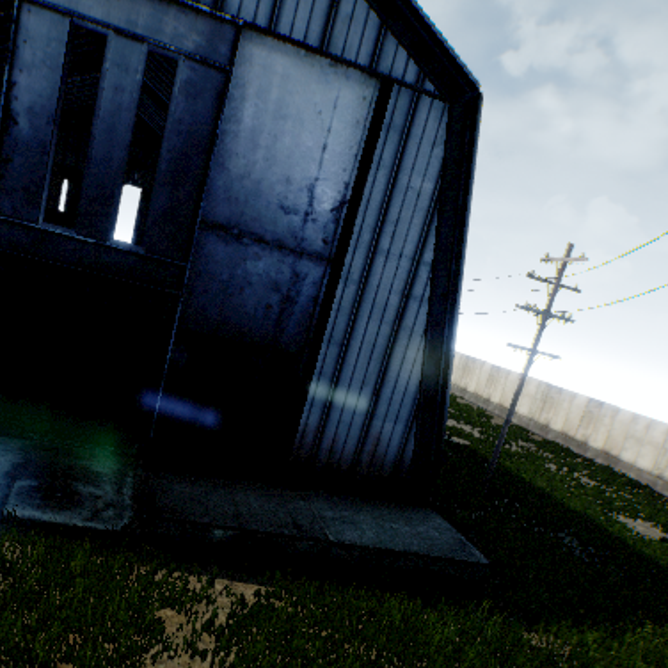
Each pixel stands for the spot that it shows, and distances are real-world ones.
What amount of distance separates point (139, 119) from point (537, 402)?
1626 inches

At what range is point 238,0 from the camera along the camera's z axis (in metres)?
13.6

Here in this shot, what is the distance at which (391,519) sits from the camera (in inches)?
587

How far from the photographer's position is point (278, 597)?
10449 millimetres

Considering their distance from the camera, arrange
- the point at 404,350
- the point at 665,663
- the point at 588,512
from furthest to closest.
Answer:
the point at 588,512, the point at 404,350, the point at 665,663

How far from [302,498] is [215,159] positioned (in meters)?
8.72

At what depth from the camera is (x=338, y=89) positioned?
14557 millimetres

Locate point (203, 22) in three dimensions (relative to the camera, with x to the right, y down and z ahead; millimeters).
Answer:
(-2992, -6810, 13258)

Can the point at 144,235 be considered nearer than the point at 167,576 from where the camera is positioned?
No

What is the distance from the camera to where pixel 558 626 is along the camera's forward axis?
12.6 metres

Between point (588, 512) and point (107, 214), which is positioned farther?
point (588, 512)

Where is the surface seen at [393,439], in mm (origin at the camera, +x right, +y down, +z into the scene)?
(1633, 3117, 16436)

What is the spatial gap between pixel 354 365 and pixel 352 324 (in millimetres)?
1124

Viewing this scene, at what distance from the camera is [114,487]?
40.1 feet

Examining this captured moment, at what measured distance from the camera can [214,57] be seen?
529 inches

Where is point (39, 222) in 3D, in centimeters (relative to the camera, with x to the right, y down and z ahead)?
(-675, -250, 1267)

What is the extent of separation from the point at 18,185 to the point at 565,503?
2223 centimetres

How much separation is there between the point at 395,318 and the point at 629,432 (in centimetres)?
2563

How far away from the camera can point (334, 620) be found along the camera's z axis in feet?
32.4

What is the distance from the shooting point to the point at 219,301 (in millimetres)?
14337

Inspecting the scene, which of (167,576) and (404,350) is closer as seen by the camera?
(167,576)

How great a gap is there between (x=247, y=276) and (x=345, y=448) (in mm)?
5551

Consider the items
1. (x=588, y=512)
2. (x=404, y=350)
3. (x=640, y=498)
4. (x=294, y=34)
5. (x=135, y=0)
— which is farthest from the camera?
(x=640, y=498)
